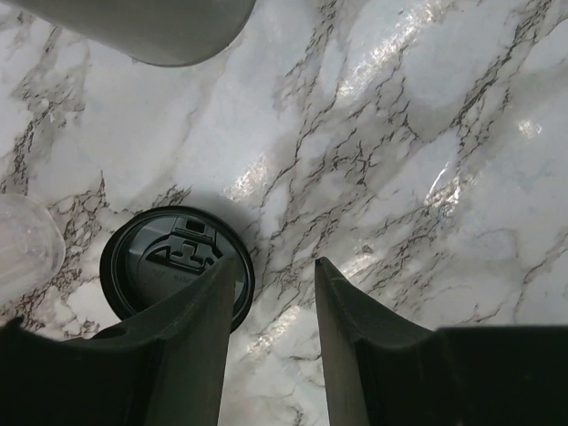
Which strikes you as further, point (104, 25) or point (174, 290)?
point (174, 290)

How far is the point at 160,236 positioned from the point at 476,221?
194 mm

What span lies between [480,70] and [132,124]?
0.205m

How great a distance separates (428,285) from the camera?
0.742 feet

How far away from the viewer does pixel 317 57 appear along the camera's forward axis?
0.203m

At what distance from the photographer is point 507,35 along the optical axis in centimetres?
19.1

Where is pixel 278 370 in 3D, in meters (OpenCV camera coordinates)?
(-0.004, 0.111, 0.250)

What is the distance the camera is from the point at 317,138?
213 millimetres

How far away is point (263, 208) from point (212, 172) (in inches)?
1.53

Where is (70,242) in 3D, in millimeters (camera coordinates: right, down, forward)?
(-145, 20, 243)

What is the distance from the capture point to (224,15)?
0.178 m

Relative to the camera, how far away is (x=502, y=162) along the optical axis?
206mm

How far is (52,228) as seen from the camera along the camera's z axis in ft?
0.769

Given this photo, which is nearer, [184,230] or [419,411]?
[419,411]

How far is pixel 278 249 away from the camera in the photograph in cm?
23.0

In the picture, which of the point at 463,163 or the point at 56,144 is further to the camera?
the point at 56,144

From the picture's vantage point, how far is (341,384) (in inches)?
2.90

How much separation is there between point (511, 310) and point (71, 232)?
294 millimetres

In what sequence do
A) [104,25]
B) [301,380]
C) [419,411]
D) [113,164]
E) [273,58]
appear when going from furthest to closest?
[301,380]
[113,164]
[273,58]
[104,25]
[419,411]

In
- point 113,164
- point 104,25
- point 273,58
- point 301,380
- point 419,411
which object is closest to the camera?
point 419,411

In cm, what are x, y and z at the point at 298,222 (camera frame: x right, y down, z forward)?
(0.9, 0.6, 22.5)

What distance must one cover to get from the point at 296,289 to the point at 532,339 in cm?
20.7

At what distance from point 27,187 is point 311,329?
211 millimetres
